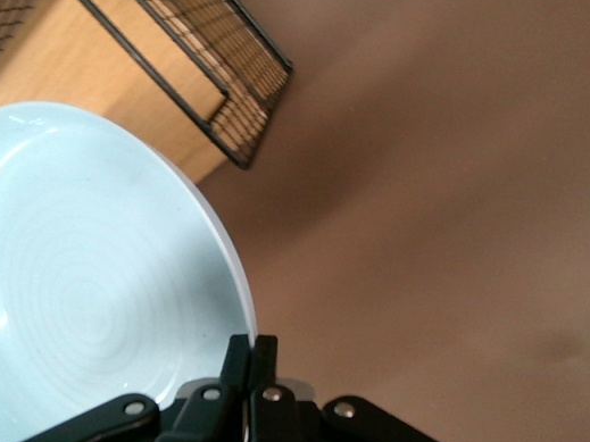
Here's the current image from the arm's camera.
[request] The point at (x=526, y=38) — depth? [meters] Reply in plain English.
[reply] The point at (x=526, y=38) lies at roughly 0.400m from the camera.
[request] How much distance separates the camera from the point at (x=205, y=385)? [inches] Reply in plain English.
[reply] From the lens, the point at (x=205, y=385) is about 4.8in away.
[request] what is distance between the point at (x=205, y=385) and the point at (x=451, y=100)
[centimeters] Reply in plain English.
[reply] The straight-line distance between the point at (x=205, y=385) and the point at (x=451, y=100) is 39.6cm.
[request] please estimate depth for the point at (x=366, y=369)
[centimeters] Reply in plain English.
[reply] The depth of the point at (x=366, y=369) is 63.7cm.
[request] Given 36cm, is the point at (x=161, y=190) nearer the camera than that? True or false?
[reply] true
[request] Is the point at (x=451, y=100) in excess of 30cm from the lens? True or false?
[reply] true
